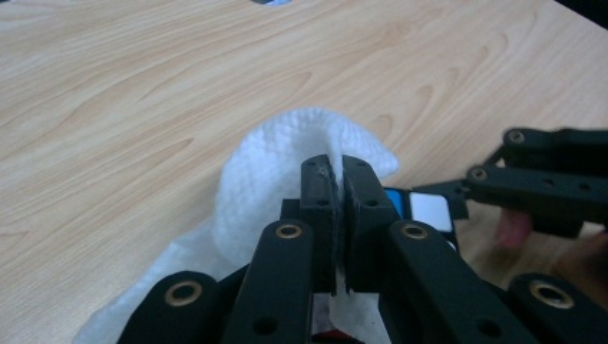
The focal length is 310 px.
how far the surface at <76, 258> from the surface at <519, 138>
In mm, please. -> 216 millimetres.
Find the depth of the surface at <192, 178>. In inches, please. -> 6.9 inches.
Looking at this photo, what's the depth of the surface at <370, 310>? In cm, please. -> 9.2 centimetres.
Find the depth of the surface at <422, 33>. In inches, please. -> 10.5 inches.
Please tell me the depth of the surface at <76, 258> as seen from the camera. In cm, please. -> 14.7 centimetres.
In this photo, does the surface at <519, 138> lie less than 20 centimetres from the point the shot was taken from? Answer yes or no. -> Yes.
